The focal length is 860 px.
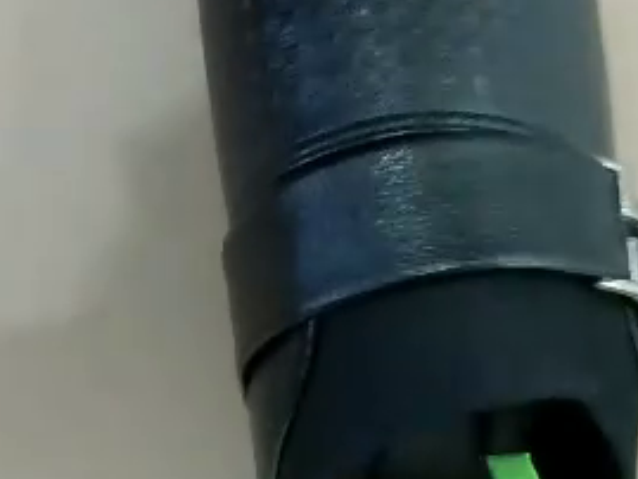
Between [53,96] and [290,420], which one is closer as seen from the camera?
[290,420]

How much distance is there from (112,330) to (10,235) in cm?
3.4

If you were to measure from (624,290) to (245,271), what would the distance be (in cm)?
6.1

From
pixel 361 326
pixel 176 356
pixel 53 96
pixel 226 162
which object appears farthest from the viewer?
pixel 176 356

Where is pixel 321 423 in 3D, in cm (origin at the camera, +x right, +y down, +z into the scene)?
(0.1, 2.6, 12.3)

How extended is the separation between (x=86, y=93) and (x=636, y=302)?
125 millimetres

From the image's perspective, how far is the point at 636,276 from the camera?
5.30 inches

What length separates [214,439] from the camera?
221mm

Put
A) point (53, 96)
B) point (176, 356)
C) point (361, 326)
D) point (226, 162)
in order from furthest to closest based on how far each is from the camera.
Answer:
point (176, 356)
point (53, 96)
point (226, 162)
point (361, 326)

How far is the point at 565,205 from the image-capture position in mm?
129

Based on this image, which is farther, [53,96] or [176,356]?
[176,356]

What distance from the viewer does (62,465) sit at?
0.216 m

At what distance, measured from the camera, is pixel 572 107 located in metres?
0.139

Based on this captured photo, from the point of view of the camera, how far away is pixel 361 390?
0.122m

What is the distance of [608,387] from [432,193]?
41 millimetres

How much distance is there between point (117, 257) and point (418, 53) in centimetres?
10.1

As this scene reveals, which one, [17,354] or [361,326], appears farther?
[17,354]

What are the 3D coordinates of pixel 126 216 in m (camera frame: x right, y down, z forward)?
(-0.045, -0.005, 0.199)

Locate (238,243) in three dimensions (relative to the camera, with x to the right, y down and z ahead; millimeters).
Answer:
(-13, 1, 140)

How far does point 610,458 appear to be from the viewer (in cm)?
13.3

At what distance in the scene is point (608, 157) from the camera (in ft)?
0.480

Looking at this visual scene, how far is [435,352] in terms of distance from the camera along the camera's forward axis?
0.121 metres

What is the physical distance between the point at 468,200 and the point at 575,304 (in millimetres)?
23
